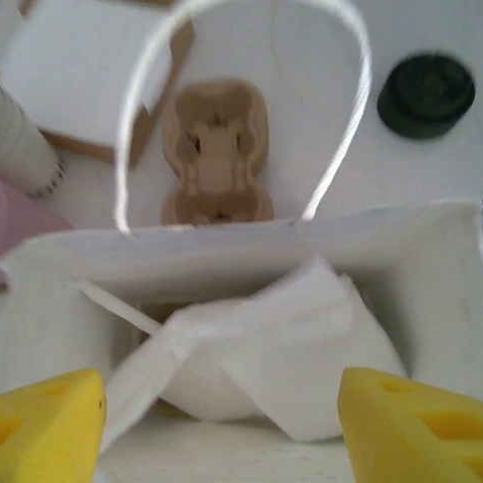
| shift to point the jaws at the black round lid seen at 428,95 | right: 8.5 inches, then up: 1.3 inches |
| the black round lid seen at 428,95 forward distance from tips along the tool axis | 14.2 inches |
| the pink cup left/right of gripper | left |
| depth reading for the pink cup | 13.5 inches |
